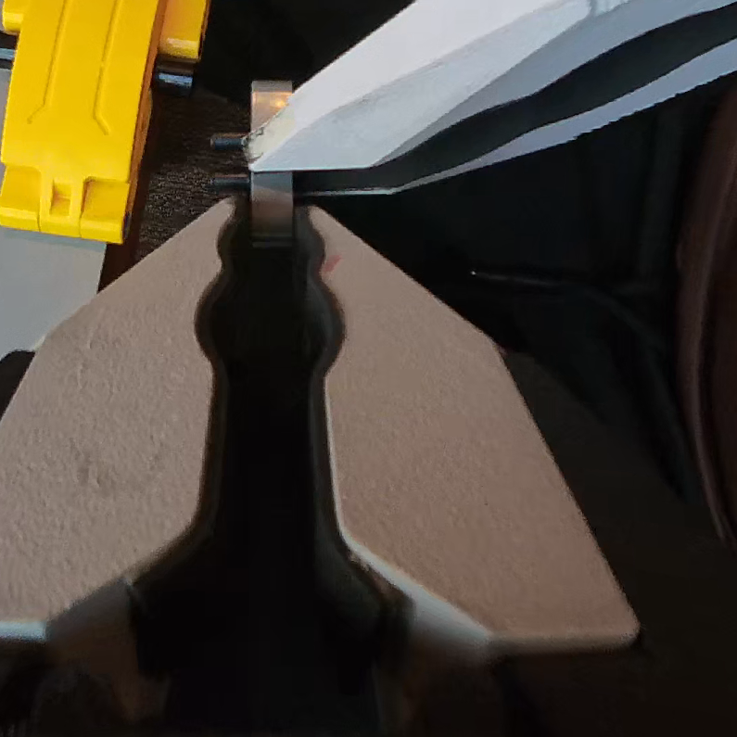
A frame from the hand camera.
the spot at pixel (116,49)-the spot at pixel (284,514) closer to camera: spot at pixel (116,49)
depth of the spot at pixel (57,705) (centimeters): 5.9
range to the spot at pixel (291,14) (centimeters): 22.9
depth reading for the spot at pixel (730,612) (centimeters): 7.4
